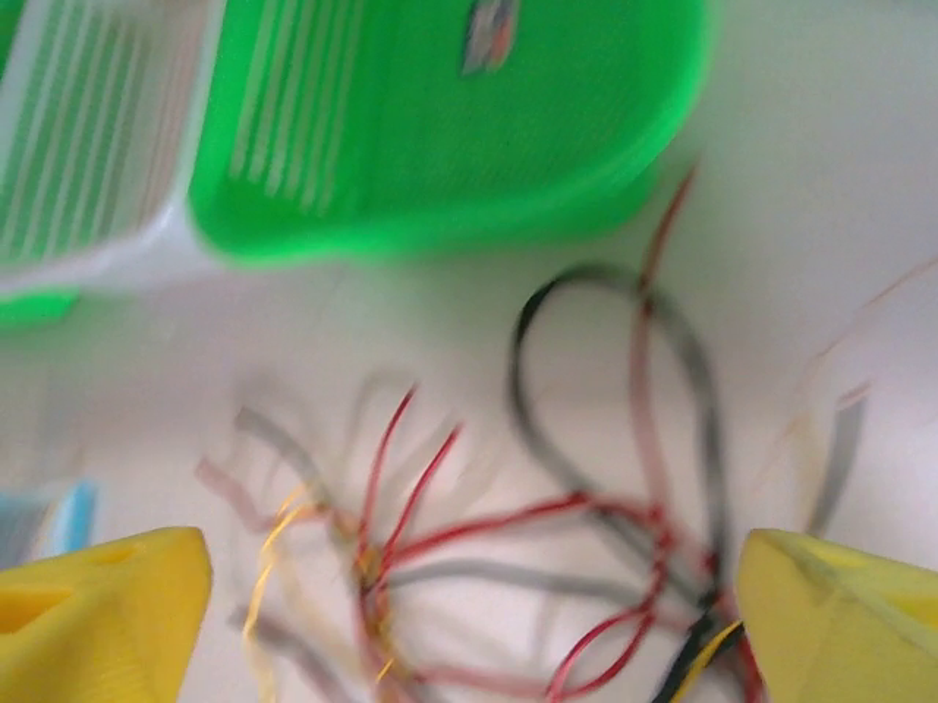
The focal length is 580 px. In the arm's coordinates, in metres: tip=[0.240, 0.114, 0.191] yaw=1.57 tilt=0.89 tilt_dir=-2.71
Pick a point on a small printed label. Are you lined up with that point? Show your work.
Small printed label: pixel (490, 40)
Going straight down, the gripper lands at: (664, 549)
Offset right in the image ≈ -0.073 m
Offset up in the image ≈ 0.296 m
Image right, in the arm's axes = (cos(yaw), sin(yaw)) = (cos(1.57), sin(1.57)) = (0.001, 1.000)
Image up, in the arm's axes = (-sin(yaw), cos(yaw)) = (-1.000, 0.001)
Move = offset right * image right + offset up * image up = -0.073 * (0.001, 1.000) + 0.296 * (-1.000, 0.001) = (-0.296, -0.073) m
Target = tip + move = (0.240, 0.114) + (-0.296, -0.073) = (-0.056, 0.041) m
Length of the move = sqrt((-0.296)^2 + (-0.073)^2) = 0.305 m
Lined up (within 0.02 m)? 0.305 >= 0.02, so no
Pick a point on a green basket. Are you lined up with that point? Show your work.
Green basket: pixel (375, 125)
Going straight down, the gripper lands at: (664, 549)
Offset right in the image ≈ -0.160 m
Offset up in the image ≈ 0.268 m
Image right, in the arm's axes = (cos(yaw), sin(yaw)) = (cos(1.57), sin(1.57)) = (0.001, 1.000)
Image up, in the arm's axes = (-sin(yaw), cos(yaw)) = (-1.000, 0.001)
Move = offset right * image right + offset up * image up = -0.160 * (0.001, 1.000) + 0.268 * (-1.000, 0.001) = (-0.268, -0.160) m
Target = tip + move = (0.240, 0.114) + (-0.268, -0.160) = (-0.028, -0.046) m
Length of the move = sqrt((-0.268)^2 + (-0.160)^2) = 0.312 m
Lined up (within 0.02 m)? 0.312 >= 0.02, so no
